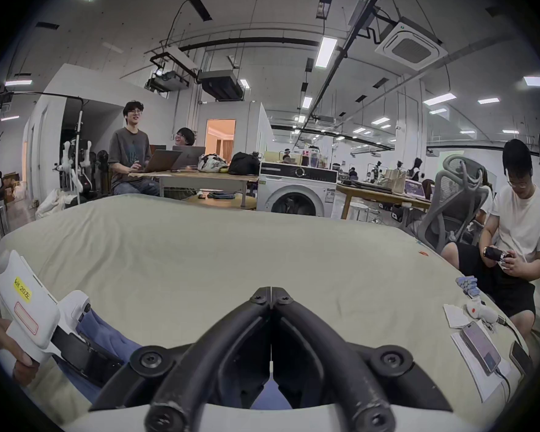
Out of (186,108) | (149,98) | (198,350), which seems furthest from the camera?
(186,108)

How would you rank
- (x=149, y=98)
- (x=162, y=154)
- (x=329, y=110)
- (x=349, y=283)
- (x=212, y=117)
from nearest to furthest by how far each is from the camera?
(x=349, y=283), (x=162, y=154), (x=149, y=98), (x=212, y=117), (x=329, y=110)

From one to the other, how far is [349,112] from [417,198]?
8.013 meters

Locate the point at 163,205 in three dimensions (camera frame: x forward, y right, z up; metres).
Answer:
(0.885, -0.615, 0.060)

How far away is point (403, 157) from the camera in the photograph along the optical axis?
4.606 metres

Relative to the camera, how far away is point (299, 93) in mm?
6644

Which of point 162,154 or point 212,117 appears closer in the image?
point 162,154

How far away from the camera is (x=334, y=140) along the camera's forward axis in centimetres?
716.8

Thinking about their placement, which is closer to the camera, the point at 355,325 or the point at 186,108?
the point at 355,325

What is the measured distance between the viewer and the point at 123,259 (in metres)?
0.347

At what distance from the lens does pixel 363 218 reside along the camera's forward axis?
7.165 ft

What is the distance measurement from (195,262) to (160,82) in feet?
19.985

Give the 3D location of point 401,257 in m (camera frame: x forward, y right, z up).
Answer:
(0.527, 0.501, -0.160)

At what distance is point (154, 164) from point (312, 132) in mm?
7648

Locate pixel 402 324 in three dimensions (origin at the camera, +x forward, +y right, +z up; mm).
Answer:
(238, 266, -220)

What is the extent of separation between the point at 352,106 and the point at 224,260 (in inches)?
370.28

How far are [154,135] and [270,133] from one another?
16.389 ft

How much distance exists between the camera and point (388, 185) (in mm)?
1254

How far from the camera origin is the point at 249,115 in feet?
17.746

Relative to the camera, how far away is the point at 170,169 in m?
1.318

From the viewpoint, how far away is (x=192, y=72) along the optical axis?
3.767 meters

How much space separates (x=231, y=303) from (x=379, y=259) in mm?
496

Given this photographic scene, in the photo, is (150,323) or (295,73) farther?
(295,73)
